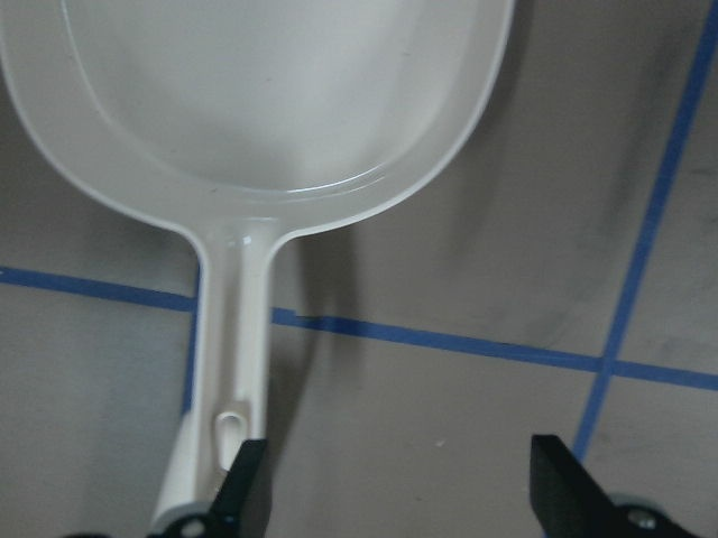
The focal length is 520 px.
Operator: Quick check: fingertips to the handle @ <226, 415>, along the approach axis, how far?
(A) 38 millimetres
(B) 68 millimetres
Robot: B
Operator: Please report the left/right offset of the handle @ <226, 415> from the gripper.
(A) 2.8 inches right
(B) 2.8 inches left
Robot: B
